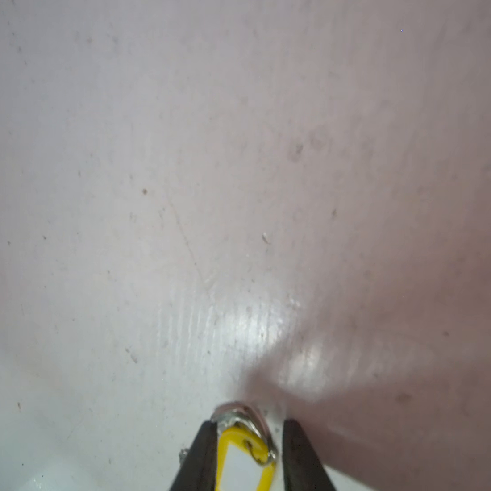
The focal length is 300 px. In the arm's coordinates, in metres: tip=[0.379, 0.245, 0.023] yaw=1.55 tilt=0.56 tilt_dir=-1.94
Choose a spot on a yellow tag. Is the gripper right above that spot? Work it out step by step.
Yellow tag: pixel (243, 476)
Going straight down, the gripper lands at: (256, 416)
Error right in the image ≈ -0.005 m
Error up in the image ≈ -0.030 m
Image right, in the arm's axes = (cos(yaw), sin(yaw)) = (cos(1.55), sin(1.55)) = (0.021, 1.000)
Image up, in the arm's axes = (-sin(yaw), cos(yaw)) = (-1.000, 0.021)
Move = error right × image right + error up × image up = -0.005 × (0.021, 1.000) + (-0.030) × (-1.000, 0.021) = (0.030, -0.006) m
Goal = tip + move = (0.379, 0.245) + (0.030, -0.006) = (0.409, 0.239) m
Distance to move = √(0.030² + (-0.006)²) = 0.031 m
Lined up (within 0.02 m)? 0.031 ≥ 0.02, so no
